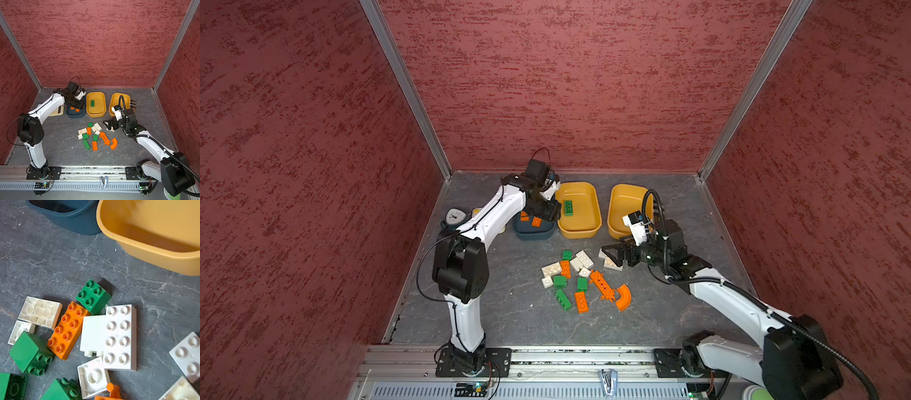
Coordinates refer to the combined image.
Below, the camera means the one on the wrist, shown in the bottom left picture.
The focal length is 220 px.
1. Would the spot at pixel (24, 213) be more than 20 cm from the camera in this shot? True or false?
true
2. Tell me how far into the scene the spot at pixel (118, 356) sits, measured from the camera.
approximately 24.1 cm
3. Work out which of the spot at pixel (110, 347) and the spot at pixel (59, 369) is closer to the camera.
the spot at pixel (110, 347)
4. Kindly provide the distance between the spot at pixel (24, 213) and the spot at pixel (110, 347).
approximately 35.1 cm
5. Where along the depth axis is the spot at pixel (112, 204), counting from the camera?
approximately 27.9 cm
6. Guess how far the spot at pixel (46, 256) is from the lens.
approximately 37.7 cm
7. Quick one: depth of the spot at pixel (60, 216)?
approximately 29.5 cm
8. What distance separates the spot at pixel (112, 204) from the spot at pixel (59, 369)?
approximately 20.9 cm
